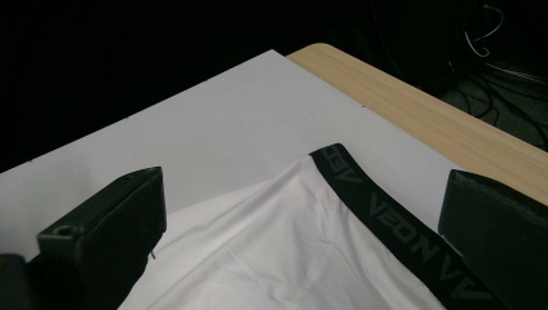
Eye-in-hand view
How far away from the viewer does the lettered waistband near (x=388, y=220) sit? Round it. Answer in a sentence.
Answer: It's roughly 23 centimetres from the lens.
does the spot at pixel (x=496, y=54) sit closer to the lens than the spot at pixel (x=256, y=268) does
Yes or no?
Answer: no
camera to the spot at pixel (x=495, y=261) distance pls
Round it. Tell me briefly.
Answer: Depth: 7 centimetres.
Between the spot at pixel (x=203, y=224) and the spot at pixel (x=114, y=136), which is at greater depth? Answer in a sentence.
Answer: I'd go with the spot at pixel (x=114, y=136).
